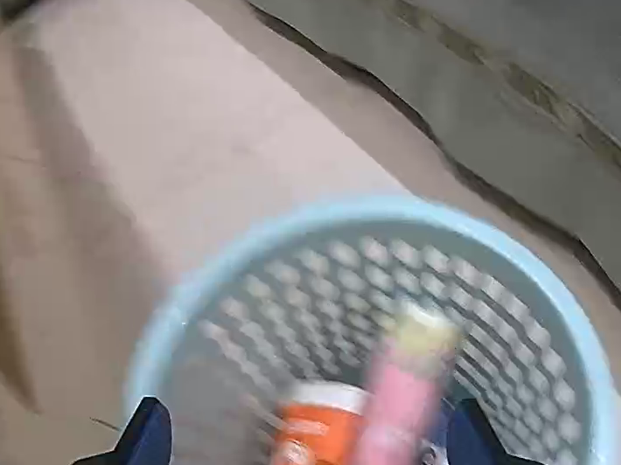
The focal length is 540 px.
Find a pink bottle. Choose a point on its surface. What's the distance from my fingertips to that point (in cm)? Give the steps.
Where the fingertips would meet: pixel (319, 429), depth ≈ 12.9 cm
Pink bottle: pixel (409, 369), depth ≈ 37.0 cm
Ahead = object depth - fingertip depth = 37.0 - 12.9 = 24.1 cm
Right of the fingertips ≈ 6.5 cm
Down from the fingertips ≈ 2.5 cm
Distance = sqrt(ahead^2 + right^2 + down^2) = sqrt(24.1^2 + 6.5^2 + 2.5^2) = 25.1 cm
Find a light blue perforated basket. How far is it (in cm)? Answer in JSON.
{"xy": [303, 298], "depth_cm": 37.5}
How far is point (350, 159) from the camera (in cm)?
67.8
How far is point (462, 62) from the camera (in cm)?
48.8
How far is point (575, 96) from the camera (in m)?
0.386
